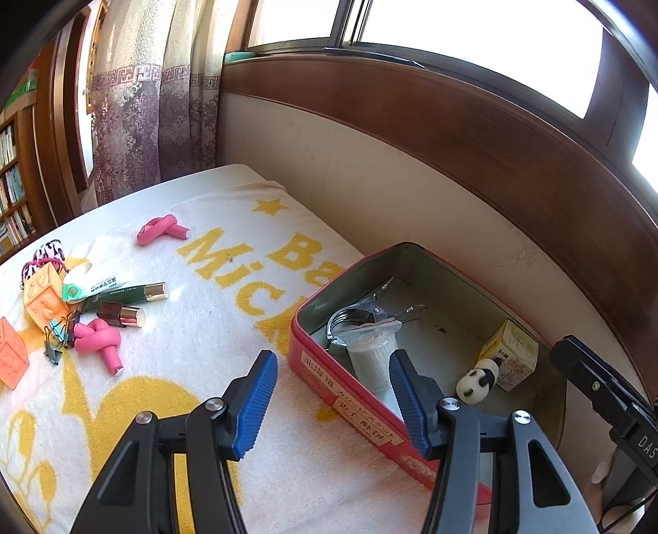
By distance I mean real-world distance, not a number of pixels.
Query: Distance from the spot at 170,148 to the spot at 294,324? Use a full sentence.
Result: The spot at 294,324 and the spot at 170,148 sit about 79.5 centimetres from each other.
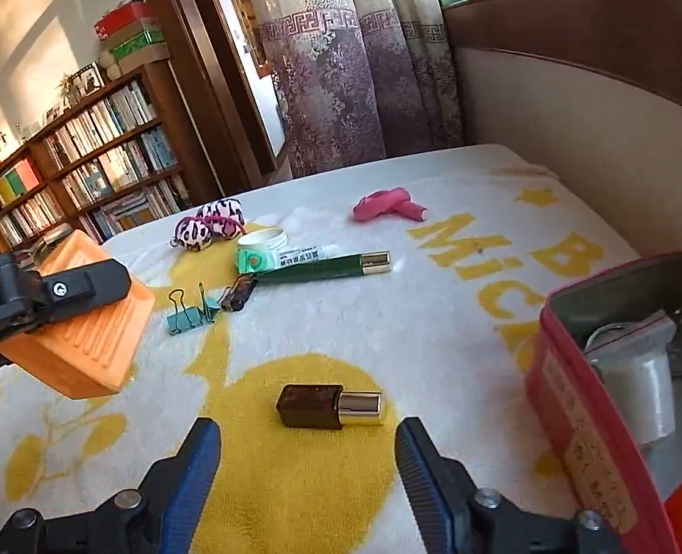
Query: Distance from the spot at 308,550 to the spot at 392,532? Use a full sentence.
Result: The spot at 392,532 and the spot at 308,550 sit about 4.0 centimetres from each other.
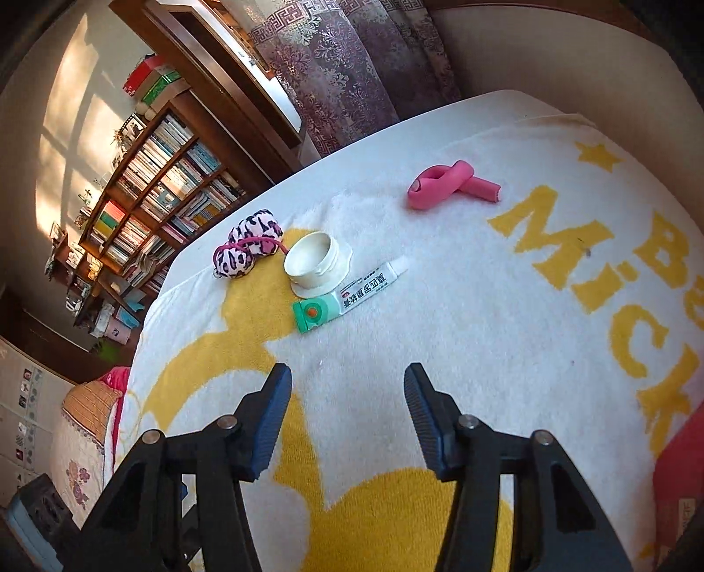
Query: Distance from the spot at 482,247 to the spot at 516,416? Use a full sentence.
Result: The spot at 516,416 and the spot at 482,247 sit about 11.7 centimetres from each other.
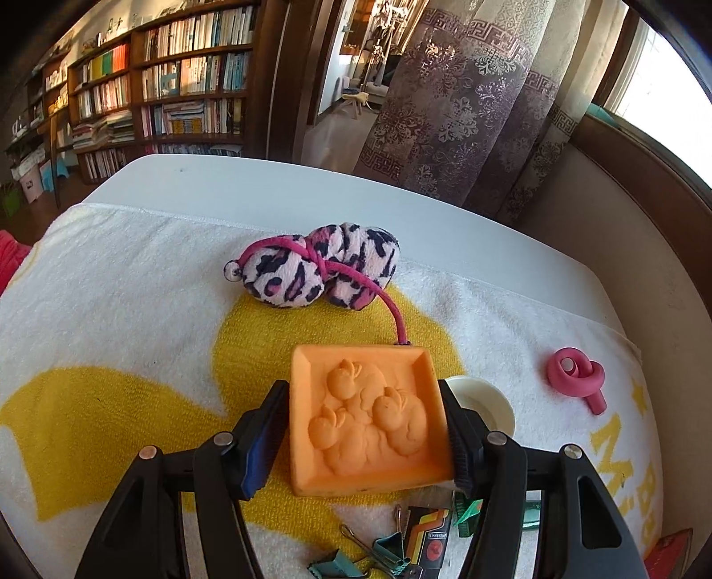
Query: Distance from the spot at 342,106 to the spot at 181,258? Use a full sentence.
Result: The spot at 181,258 and the spot at 342,106 sit about 357.6 centimetres from each other.
